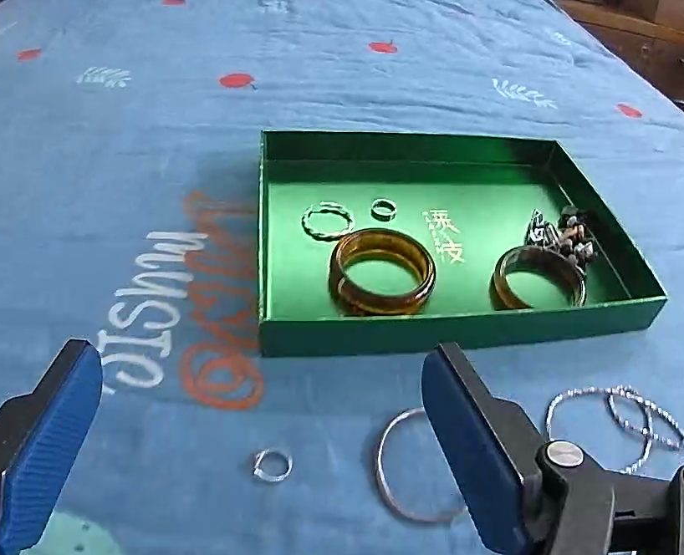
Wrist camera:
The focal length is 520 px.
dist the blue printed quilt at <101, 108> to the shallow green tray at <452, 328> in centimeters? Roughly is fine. About 46 cm.
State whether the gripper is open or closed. The gripper is open.
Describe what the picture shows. A gripper hovers over a blue printed cloth where a shallow green box holds brown bangles, rings and other jewelry, with a ring, a thin bangle and a beaded strand lying outside it.
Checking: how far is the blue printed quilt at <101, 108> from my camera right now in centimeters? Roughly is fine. About 53 cm.
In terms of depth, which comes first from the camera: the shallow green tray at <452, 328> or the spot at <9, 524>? The spot at <9, 524>.
